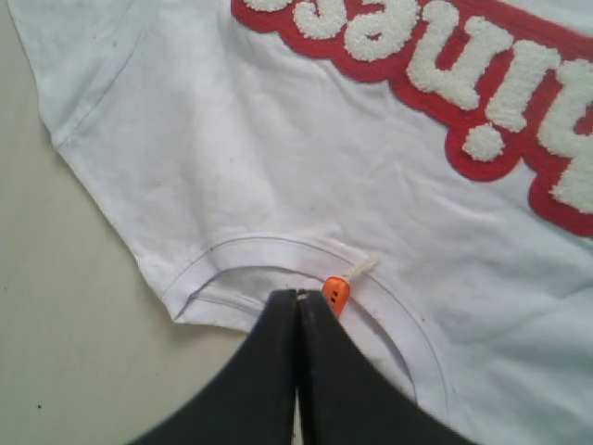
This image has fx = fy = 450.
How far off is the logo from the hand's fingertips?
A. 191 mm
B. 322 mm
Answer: A
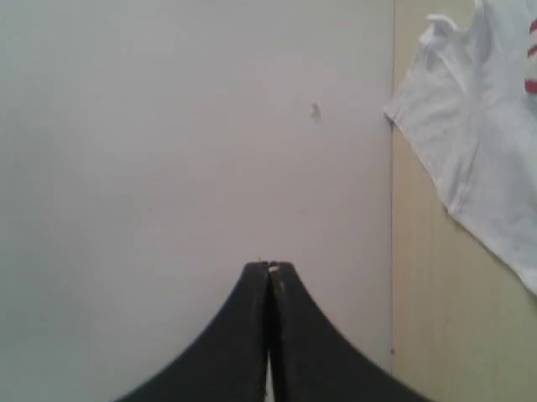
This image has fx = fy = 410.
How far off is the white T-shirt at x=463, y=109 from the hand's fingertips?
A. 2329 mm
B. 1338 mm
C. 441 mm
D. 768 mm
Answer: C
